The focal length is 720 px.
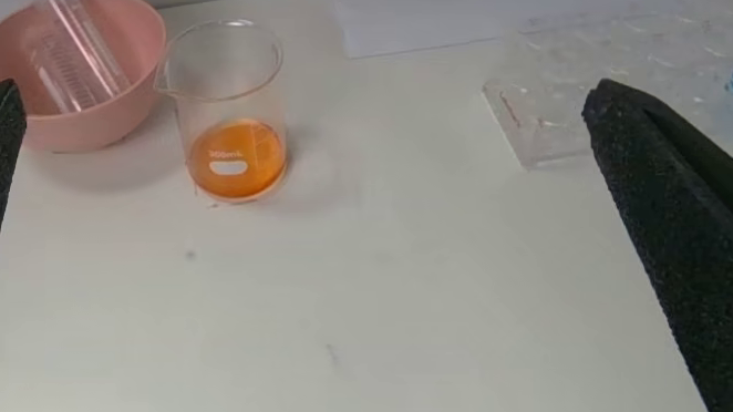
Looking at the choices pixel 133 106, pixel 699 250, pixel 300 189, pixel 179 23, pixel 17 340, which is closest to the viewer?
pixel 699 250

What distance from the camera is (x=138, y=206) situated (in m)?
0.505

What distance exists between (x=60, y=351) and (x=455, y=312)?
247mm

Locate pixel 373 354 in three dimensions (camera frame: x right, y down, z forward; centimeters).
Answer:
(0.2, 8.8, 44.6)

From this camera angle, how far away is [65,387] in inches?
16.62

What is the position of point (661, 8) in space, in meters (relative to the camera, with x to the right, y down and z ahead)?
(0.251, -0.172, 0.647)

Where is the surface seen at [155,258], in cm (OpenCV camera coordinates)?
(-14.4, 3.6, 47.8)

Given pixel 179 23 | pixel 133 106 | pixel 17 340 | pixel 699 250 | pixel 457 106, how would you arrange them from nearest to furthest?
pixel 699 250 < pixel 17 340 < pixel 133 106 < pixel 457 106 < pixel 179 23

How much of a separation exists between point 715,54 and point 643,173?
0.559 metres

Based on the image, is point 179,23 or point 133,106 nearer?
point 133,106

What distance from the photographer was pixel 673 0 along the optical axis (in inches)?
25.73

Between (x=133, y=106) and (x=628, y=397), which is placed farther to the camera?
(x=133, y=106)

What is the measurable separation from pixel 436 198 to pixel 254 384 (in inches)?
7.16

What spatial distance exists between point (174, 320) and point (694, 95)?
16.34 inches

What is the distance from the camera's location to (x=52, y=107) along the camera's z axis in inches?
21.50

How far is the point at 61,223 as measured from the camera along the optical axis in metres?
0.493

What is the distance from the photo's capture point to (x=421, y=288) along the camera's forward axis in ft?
1.556

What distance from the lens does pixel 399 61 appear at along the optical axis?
60.1 cm

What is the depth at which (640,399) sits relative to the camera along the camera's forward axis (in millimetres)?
438

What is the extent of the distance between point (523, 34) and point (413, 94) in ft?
0.385

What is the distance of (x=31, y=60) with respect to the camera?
539mm

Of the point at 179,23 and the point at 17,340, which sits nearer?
the point at 17,340
